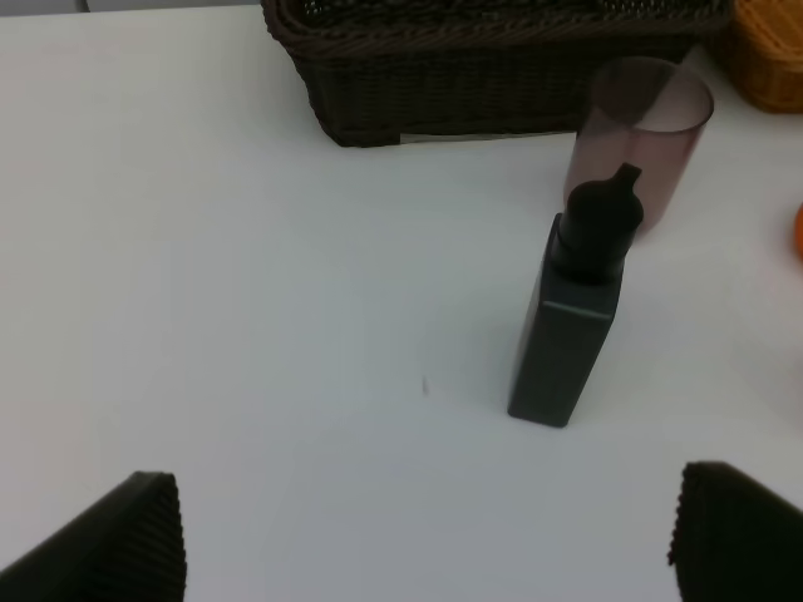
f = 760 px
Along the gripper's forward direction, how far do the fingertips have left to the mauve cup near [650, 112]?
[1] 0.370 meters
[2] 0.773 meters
[1]
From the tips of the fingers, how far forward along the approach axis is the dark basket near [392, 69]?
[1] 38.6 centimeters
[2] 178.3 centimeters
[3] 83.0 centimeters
[1]
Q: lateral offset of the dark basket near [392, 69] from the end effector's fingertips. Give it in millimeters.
Left by 11 millimeters
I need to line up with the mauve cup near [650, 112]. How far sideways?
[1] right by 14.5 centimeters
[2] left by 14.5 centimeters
[1]
